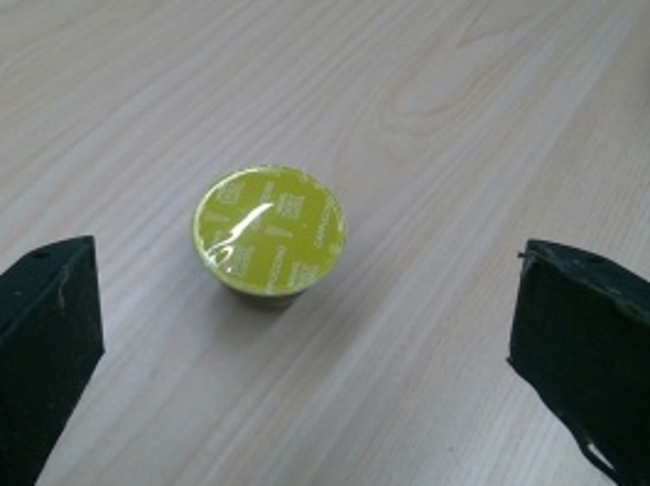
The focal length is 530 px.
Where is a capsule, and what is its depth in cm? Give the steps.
Position in the image: (268, 231)
Endpoints: (208, 188), (326, 272)
Span in pixels = sqrt((326 - 208)**2 + (272 - 188)**2) = 145 px
Physical span ~ 5.2 cm
Distance from the camera = focal length * physical span / span in pixels = 530 * 5.2 / 145 = 19.0 cm
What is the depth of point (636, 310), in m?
0.071
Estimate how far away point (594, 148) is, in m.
0.255
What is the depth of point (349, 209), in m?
0.233
